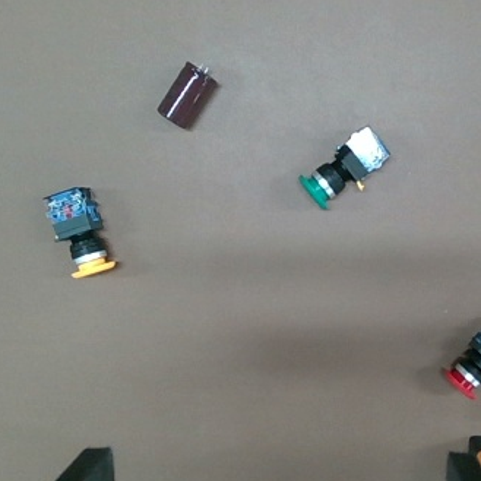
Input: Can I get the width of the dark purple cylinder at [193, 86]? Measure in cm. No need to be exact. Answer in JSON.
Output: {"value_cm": 3}
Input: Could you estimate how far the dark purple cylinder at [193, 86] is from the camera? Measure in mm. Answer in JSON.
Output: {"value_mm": 485}
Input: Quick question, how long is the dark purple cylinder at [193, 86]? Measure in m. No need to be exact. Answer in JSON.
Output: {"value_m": 0.05}
